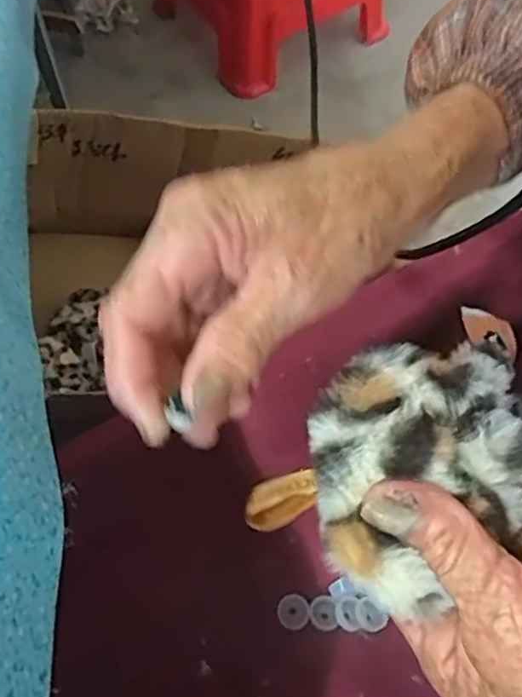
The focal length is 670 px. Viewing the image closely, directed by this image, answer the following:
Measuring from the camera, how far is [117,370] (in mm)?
221

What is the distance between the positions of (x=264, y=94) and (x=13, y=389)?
1224 mm

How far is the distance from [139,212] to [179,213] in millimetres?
805

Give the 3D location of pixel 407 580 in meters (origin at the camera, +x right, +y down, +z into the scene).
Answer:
(0.045, 0.072, 0.212)

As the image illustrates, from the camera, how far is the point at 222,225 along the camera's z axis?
21.9cm

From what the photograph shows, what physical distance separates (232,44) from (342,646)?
1.150 metres

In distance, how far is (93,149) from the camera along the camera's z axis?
866 millimetres

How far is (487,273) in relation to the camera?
0.348 metres

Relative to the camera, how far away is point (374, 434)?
0.227 meters

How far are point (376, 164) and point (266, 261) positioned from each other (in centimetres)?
5.2

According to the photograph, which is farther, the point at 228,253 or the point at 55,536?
the point at 228,253

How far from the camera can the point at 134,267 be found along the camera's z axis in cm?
22.1

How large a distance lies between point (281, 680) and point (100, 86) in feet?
4.055

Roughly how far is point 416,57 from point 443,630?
0.254 m

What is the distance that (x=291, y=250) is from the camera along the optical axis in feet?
0.720

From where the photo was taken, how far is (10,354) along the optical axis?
22.0 cm

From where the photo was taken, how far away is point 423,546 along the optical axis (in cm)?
21.3

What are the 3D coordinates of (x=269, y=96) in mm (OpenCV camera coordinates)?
(16, -495, 1304)

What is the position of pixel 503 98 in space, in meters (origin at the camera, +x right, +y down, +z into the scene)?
(0.095, -0.098, 0.260)

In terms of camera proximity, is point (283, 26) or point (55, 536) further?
point (283, 26)

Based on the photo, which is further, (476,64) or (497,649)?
(476,64)

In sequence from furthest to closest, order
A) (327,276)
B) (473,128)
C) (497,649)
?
(473,128), (327,276), (497,649)

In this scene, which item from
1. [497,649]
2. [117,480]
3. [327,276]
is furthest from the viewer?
[117,480]
